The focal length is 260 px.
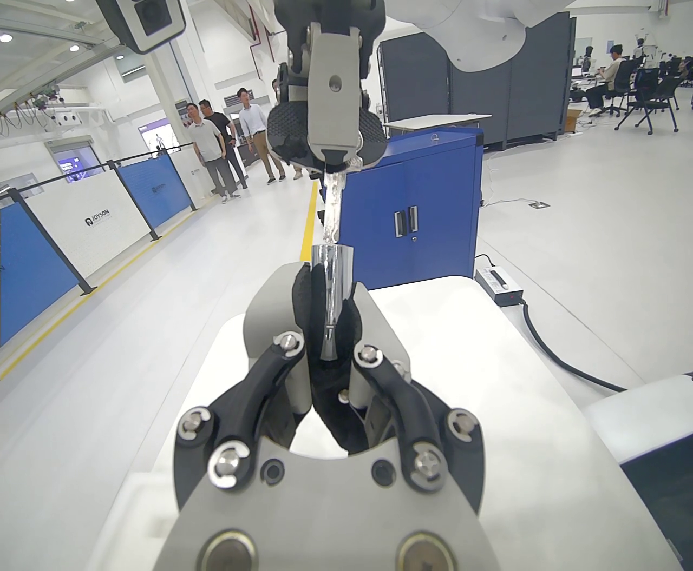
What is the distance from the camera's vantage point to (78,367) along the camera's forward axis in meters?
1.601

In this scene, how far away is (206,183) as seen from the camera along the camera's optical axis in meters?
5.183

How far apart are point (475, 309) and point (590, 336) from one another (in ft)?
3.347

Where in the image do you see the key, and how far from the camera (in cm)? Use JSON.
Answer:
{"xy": [332, 208], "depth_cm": 12.3}

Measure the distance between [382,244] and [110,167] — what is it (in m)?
3.911

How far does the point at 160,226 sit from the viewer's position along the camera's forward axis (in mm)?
4048

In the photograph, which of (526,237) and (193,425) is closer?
(193,425)

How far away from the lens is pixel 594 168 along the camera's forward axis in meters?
2.390

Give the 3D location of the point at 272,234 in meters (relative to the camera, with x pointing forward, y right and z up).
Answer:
(2.806, -0.639, 0.601)

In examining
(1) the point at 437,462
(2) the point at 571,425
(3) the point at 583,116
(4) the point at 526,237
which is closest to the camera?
(1) the point at 437,462

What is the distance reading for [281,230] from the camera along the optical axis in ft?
9.364

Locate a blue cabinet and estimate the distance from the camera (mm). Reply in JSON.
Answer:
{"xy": [416, 217], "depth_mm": 1053}

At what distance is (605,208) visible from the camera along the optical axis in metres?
1.806

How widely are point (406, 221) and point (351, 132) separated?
3.336 ft

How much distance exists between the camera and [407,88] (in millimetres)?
3230

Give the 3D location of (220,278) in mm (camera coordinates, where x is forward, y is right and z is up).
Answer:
(2218, -959, 100)

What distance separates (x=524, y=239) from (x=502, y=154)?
99.14 inches

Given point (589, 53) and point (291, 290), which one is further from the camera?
point (589, 53)

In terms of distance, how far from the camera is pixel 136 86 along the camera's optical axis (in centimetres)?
441.3

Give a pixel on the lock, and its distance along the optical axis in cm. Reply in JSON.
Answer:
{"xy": [332, 270], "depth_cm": 11.0}
